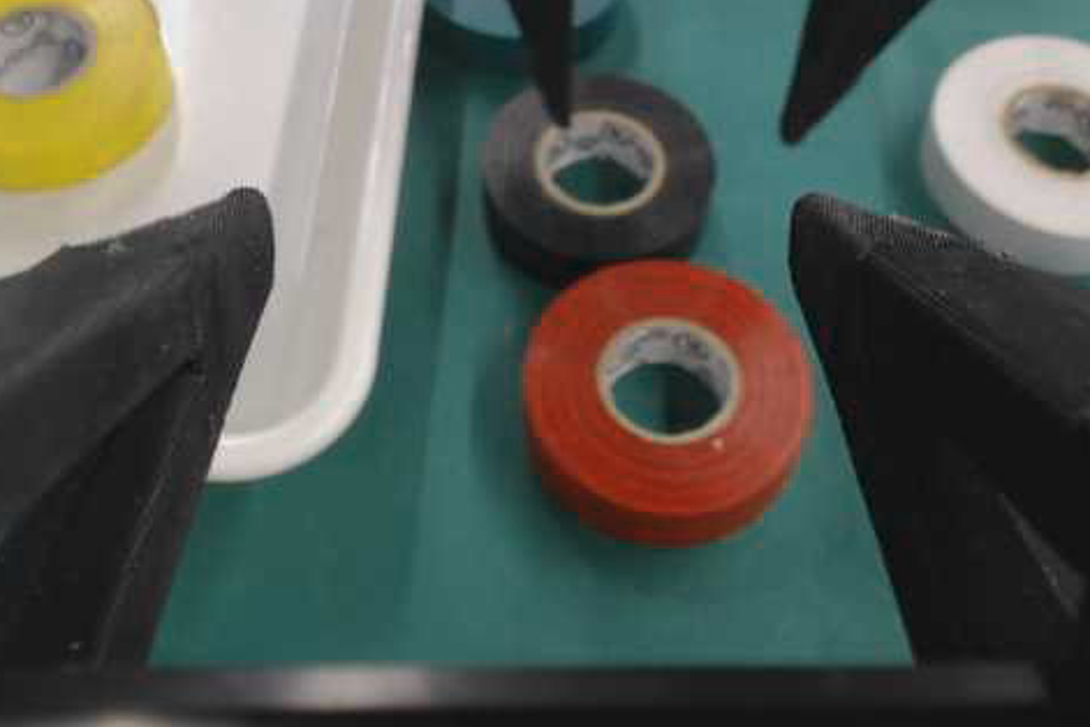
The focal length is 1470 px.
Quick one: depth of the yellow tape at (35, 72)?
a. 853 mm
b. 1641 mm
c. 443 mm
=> c
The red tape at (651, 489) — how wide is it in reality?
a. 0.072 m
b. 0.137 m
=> a
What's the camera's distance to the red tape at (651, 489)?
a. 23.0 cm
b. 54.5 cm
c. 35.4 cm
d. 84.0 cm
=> c
